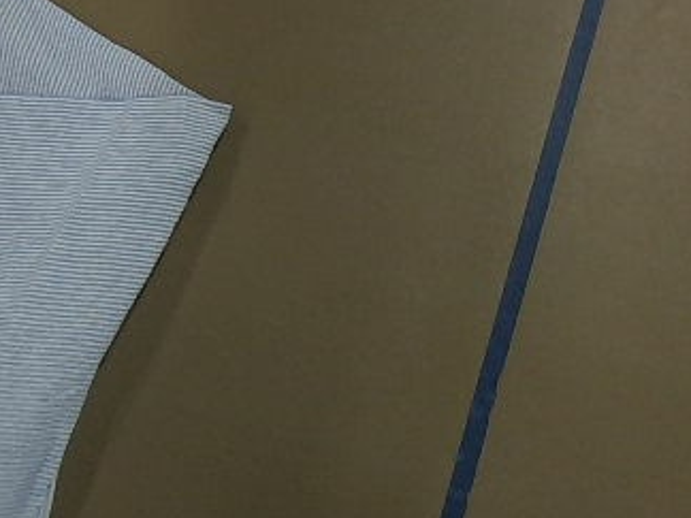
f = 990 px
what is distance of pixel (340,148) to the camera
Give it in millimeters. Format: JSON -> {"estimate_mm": 488}
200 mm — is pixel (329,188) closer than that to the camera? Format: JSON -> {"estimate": false}
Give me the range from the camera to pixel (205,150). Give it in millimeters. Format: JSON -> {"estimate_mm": 484}
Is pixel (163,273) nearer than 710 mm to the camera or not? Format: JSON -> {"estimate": true}
